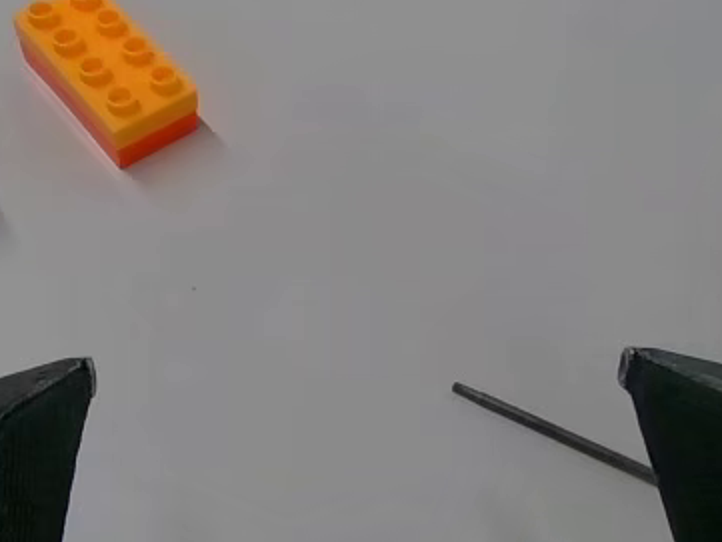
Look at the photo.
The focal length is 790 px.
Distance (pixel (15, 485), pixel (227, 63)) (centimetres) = 22.3
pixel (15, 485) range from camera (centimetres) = 7.1
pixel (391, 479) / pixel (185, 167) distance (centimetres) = 11.6
